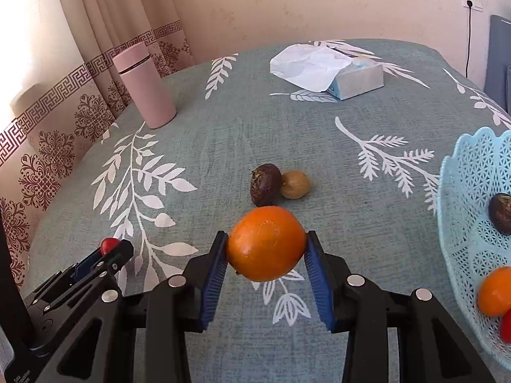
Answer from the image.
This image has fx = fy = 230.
**Considering only the image's vertical axis, to reach the dark fruit @ column 266, row 182, which way does the orange fruit @ column 267, row 242 need to move?
A: up B: down**
A

**The dark fruit @ column 266, row 182 is where the orange fruit @ column 267, row 242 needs to go. Does it have to move closer to the camera or farther from the camera?
A: farther B: closer**
A

**Does the orange fruit @ column 267, row 242 have a width smaller than 6cm?
A: No B: Yes**
B

